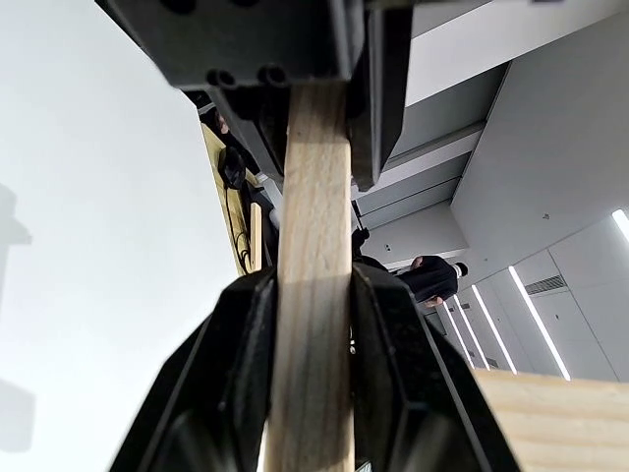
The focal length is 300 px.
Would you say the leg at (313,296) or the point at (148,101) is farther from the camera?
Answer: That would be the point at (148,101).
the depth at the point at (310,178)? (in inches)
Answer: It's roughly 3.7 inches from the lens.
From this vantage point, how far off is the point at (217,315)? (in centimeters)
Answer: Its depth is about 6.6 centimeters.
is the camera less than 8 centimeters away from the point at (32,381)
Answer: Nope.
